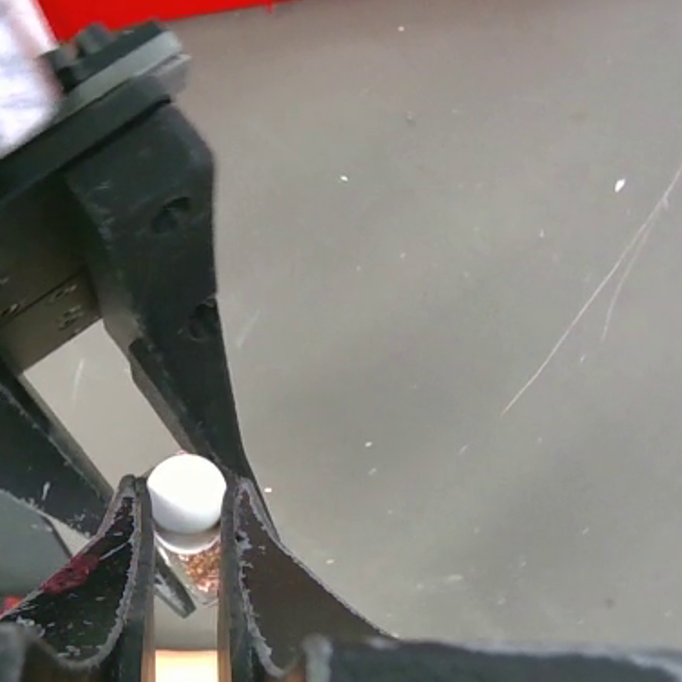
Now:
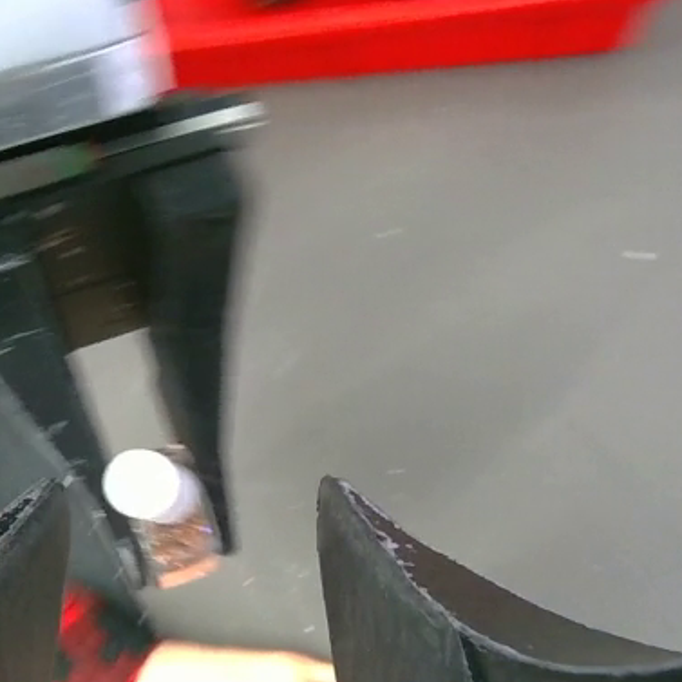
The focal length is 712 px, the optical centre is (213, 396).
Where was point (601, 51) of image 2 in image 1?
out of view
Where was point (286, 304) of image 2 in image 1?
[238, 266]
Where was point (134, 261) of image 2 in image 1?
moved
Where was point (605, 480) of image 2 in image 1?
[596, 434]
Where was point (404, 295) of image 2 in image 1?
[367, 246]
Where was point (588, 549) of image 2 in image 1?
[583, 510]
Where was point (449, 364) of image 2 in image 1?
[422, 320]
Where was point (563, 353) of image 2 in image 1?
[544, 298]
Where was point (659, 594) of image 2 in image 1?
[659, 552]
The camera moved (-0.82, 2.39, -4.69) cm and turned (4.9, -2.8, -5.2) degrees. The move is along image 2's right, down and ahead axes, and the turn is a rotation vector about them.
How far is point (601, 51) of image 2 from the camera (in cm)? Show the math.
Match in image 1: out of view, so can't triangulate
Depth by eye ≈ 48.8 cm
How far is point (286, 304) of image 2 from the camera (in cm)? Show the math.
Match in image 1: (238, 266)
Lens distortion: small
Corrected for the turn = (238, 266) rotated by (-4.9, 2.8, 5.2) degrees = (281, 332)
Parallax in y = 332 − 304 = 28 px
Pixels from centre = 332 − 396 = -64 px
Depth = (focal length × move down − pixels from centre × move ahead) / parallax = (712 × 2.39 − (-64) × (-4.69)) / 28 = (1701.68 − 300.16) / 28 = 1401.52 / 28 = 50.1 cm
